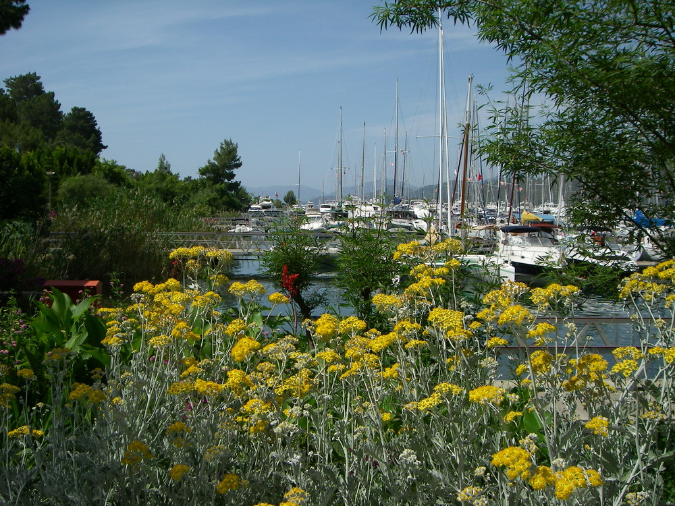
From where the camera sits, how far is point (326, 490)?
2365 millimetres

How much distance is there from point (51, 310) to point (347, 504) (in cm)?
351

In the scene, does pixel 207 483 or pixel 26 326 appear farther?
pixel 26 326

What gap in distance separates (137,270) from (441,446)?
1559 cm

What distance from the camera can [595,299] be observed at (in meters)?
5.01

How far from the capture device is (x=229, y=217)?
36.9 m

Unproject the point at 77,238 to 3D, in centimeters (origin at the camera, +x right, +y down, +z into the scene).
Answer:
(-676, -38, 1536)

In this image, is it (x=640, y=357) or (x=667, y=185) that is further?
(x=667, y=185)

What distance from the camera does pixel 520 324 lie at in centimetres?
237

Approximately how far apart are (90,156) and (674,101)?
39235 millimetres

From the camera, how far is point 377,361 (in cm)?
311

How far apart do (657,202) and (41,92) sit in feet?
264

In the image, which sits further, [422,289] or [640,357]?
[422,289]

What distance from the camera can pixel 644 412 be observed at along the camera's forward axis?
8.86 feet

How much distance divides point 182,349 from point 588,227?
297cm

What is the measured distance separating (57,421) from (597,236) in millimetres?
3727

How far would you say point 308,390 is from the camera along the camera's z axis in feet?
9.61

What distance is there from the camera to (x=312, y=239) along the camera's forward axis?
7188 millimetres

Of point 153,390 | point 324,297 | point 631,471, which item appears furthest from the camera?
point 324,297

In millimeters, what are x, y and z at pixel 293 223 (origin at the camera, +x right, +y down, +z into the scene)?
(-559, -371, 7473)

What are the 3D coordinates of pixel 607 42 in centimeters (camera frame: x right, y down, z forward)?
(166, -130, 365)

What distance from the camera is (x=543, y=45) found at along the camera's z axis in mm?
3703

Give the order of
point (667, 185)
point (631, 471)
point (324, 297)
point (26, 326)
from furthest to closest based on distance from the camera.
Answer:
point (324, 297), point (26, 326), point (667, 185), point (631, 471)
